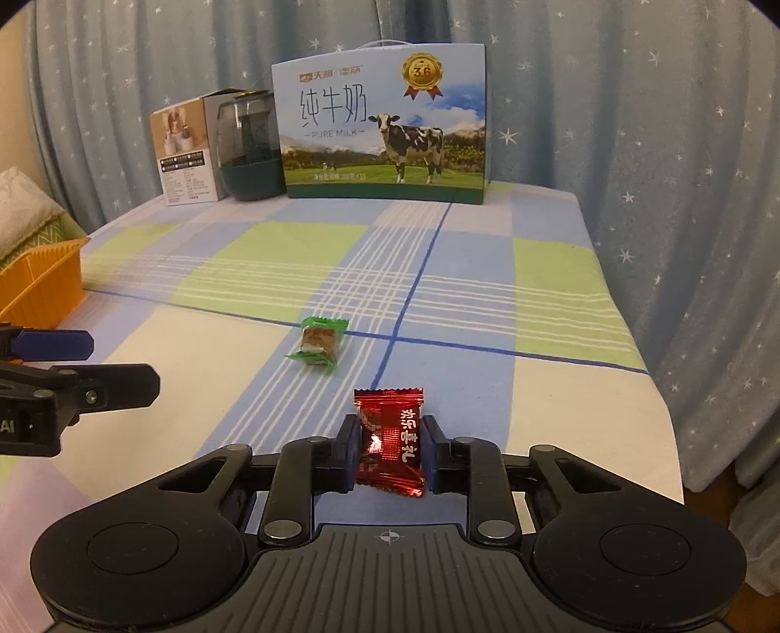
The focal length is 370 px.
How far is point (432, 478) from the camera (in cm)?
9.5
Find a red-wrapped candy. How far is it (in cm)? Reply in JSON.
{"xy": [388, 467], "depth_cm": 13.4}
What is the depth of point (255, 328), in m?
0.24
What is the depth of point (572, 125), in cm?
45.1
